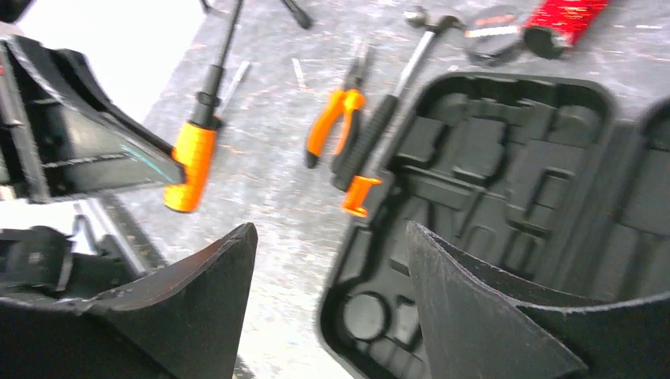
Depth of the spot at [17, 108] from the viewer? No need to be exact. Answer: Estimated at 8 inches.
is the spot at [581, 45] behind the spot at [240, 279] depth-wise Answer: Yes.
Q: distance between the spot at [605, 35] and the spot at [495, 136]? No need to be exact. Answer: approx 5 inches
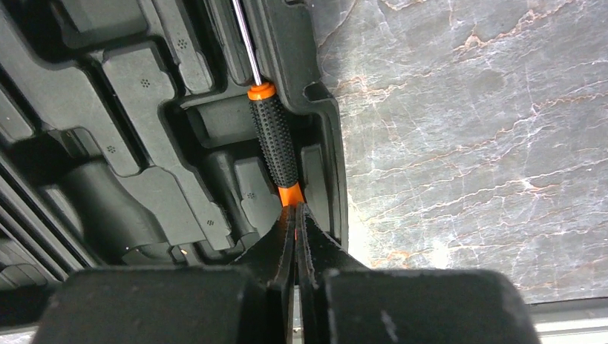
Depth of the spot at [197, 73] from the viewer? No need to be exact. Answer: Estimated at 5 inches.
is the spot at [249, 196] behind the spot at [226, 272] depth-wise Answer: Yes.
Q: distance between the spot at [352, 60] and the spot at [249, 196]? No need to be exact. Answer: approx 3 inches
